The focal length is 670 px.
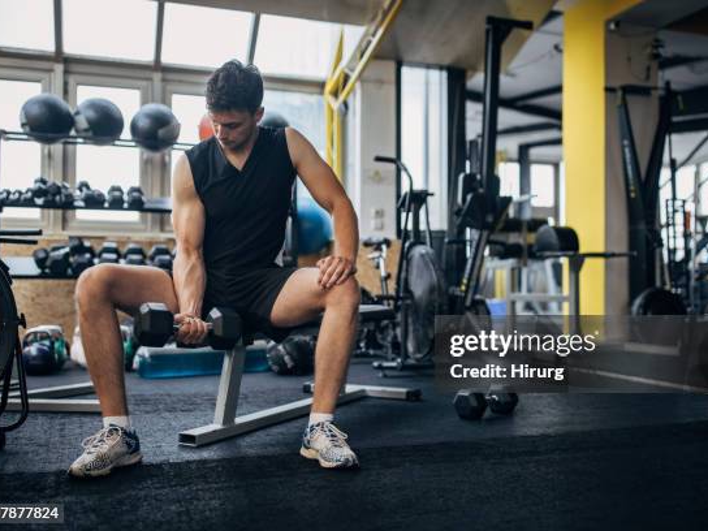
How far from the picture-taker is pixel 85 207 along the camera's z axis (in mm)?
4525

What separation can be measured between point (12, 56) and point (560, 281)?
19.8ft

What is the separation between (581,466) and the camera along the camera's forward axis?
1662 millimetres

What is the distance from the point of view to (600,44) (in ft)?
16.9

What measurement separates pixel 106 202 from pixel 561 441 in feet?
11.9

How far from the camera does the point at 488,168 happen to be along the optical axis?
379cm

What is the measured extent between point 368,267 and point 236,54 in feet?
7.97

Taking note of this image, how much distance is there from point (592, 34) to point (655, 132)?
899 millimetres

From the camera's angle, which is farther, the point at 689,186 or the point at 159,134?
the point at 689,186

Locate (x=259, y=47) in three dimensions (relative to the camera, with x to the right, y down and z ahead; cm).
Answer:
(-87, -201, 621)

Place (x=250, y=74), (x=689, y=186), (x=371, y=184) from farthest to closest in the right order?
(x=689, y=186)
(x=371, y=184)
(x=250, y=74)

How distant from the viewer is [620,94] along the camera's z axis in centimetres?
495

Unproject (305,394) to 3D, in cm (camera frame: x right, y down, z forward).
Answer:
(-21, 56, 292)

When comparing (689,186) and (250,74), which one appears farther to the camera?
(689,186)

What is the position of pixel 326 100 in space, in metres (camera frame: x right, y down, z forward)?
(-0.26, -1.52, 6.21)

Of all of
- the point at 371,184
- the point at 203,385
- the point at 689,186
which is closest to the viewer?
the point at 203,385

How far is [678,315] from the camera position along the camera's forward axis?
3.98 metres

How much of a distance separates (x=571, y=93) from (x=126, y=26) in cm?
385

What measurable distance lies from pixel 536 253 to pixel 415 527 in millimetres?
3225

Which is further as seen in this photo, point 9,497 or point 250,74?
point 250,74

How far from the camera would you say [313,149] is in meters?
2.02

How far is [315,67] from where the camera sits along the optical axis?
6.37 meters

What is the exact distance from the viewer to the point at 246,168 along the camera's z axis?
1.97 metres
